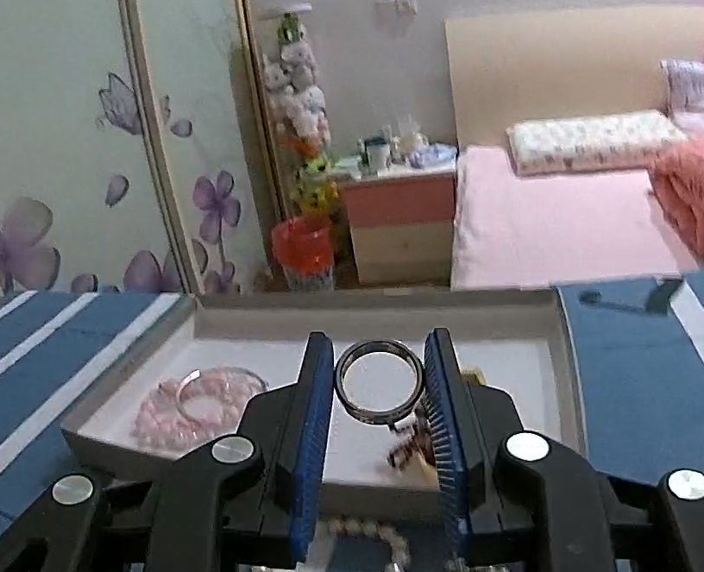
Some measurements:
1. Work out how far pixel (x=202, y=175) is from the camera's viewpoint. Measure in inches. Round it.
74
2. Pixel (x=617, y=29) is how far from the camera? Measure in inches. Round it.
71
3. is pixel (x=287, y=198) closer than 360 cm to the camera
yes
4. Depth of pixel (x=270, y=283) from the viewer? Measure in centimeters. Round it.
240
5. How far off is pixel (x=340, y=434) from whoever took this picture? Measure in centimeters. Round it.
34
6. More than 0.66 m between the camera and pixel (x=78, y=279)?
yes
